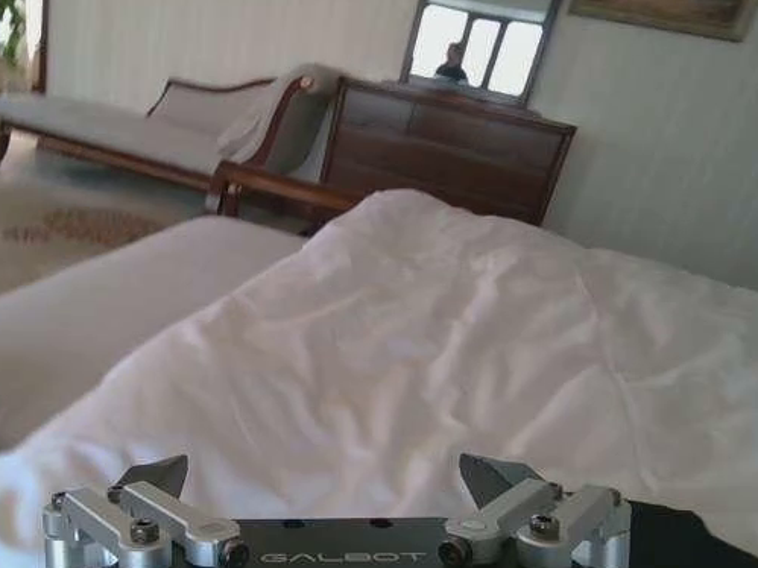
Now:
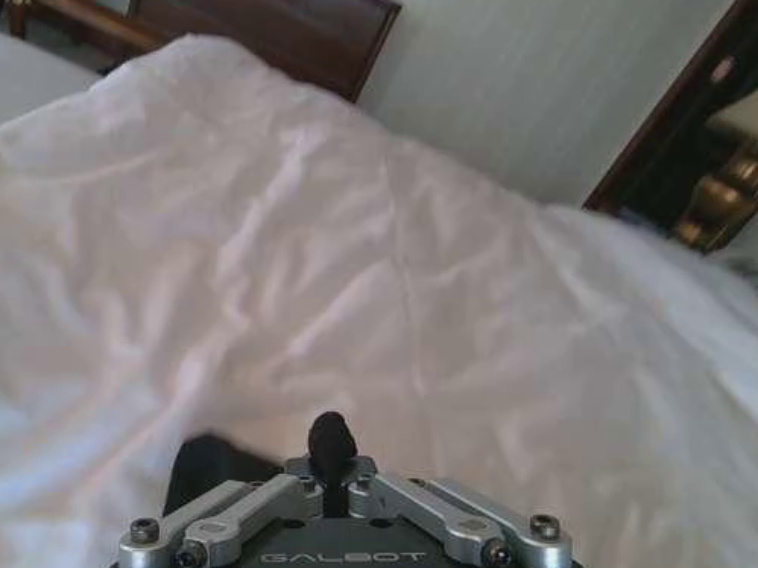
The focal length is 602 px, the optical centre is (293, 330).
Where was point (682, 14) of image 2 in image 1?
out of view
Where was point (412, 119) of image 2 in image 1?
[606, 230]
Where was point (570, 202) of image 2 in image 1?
out of view
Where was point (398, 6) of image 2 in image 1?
[572, 130]
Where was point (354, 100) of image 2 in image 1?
[539, 222]
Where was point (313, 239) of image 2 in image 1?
[516, 351]
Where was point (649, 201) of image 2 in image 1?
out of view
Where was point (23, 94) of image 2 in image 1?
[245, 262]
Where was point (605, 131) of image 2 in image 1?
out of view
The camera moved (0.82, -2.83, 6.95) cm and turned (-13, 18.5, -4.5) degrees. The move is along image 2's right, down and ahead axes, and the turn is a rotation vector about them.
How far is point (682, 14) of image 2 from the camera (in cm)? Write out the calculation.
Same point in image 1: out of view, so can't triangulate
Estimated depth ≈ 302.2 cm
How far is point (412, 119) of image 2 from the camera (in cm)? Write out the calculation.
Same point in image 1: (606, 230)
Lens distortion: small
Without the rotation = (606, 230) rotated by (13, -18.5, 4.5) degrees = (410, 117)
Shift in x = 410 − 412 = -2 px, too small to triangulate
Estimated depth ≈ 335.7 cm
